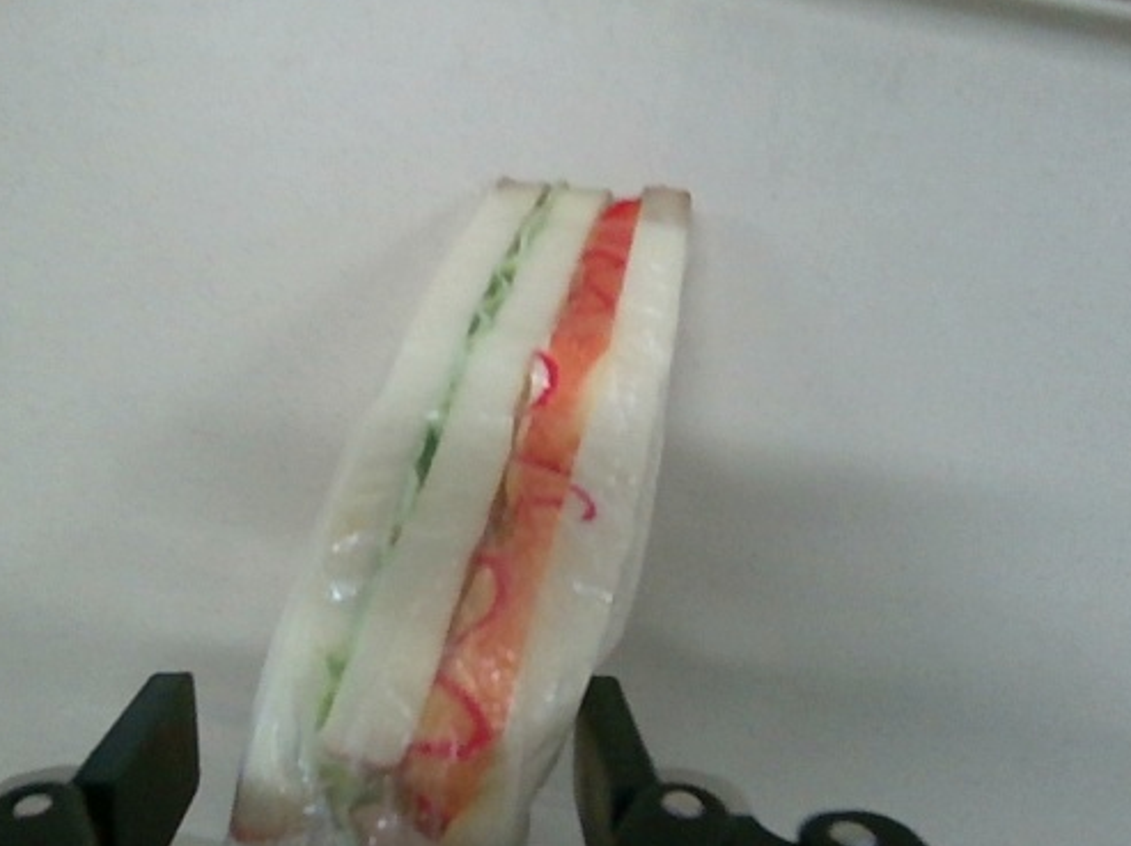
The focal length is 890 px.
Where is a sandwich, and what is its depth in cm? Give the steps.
Position in the image: (473, 549)
Edges: (323, 510), (620, 625)
Apparent size = sqrt((620 - 323)**2 + (625 - 510)**2) = 318 px
True size ~ 5.2 cm
Depth = focal length * true size / apparent size = 890 * 5.2 / 318 = 14.6 cm
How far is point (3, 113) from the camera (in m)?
0.212
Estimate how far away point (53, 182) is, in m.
0.214
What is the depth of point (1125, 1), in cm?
19.5
